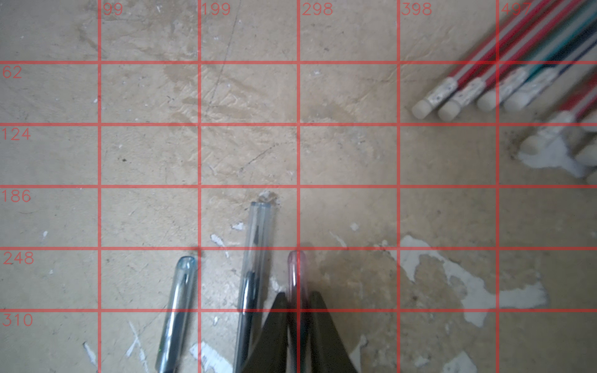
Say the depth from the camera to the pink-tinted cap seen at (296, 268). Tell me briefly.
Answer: The pink-tinted cap seen at (296, 268) sits about 9.7 cm away.
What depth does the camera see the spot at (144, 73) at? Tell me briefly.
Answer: About 11.9 cm.
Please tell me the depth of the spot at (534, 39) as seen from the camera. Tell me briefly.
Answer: It's roughly 9.3 cm from the lens.
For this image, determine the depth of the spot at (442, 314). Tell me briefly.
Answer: Estimated at 9.2 cm.
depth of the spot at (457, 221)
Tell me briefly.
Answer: That's 9.4 cm.
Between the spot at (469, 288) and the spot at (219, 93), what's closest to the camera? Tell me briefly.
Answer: Should be the spot at (469, 288).
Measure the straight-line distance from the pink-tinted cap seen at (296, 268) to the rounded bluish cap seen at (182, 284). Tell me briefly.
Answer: Roughly 5.6 cm.
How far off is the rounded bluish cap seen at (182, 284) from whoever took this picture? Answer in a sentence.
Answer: The rounded bluish cap seen at (182, 284) sits about 10.1 cm away.
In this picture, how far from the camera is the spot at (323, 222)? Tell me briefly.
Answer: Maybe 10.1 cm.
